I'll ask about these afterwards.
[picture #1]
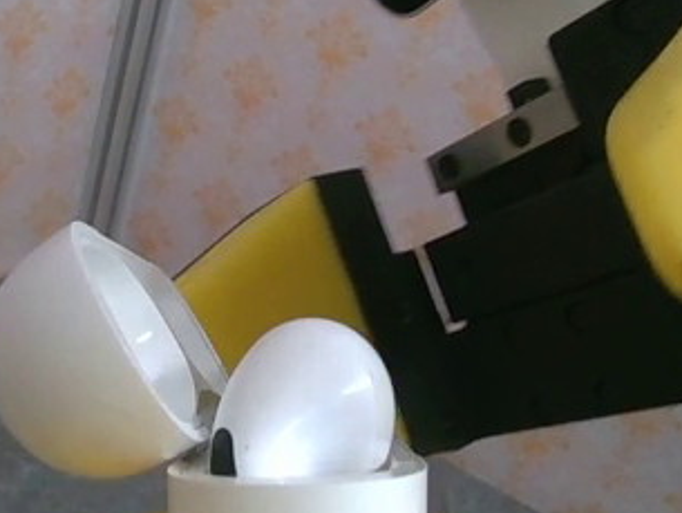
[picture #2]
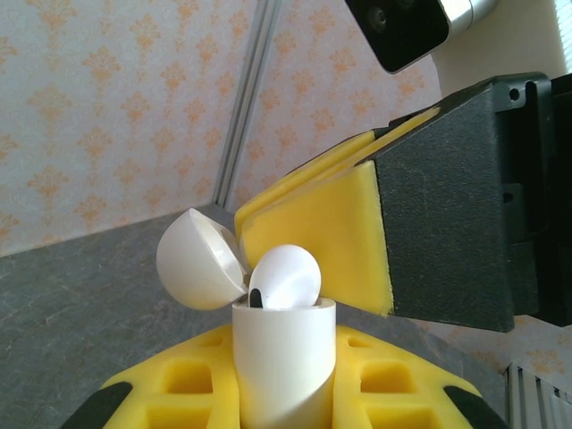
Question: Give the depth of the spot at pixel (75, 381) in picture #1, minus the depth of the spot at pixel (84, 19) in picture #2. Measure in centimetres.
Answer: -42.6 centimetres

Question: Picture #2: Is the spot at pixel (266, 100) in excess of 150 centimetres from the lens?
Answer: no

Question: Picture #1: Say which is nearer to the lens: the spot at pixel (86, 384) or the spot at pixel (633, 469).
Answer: the spot at pixel (86, 384)

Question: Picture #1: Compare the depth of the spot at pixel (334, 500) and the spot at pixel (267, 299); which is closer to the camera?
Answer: the spot at pixel (334, 500)

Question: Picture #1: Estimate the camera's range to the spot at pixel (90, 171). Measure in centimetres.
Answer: 88.0 centimetres

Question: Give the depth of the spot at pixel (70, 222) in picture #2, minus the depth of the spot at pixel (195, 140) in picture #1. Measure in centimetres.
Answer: -24.1 centimetres

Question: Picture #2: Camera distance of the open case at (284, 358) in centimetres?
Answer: 6.1 centimetres

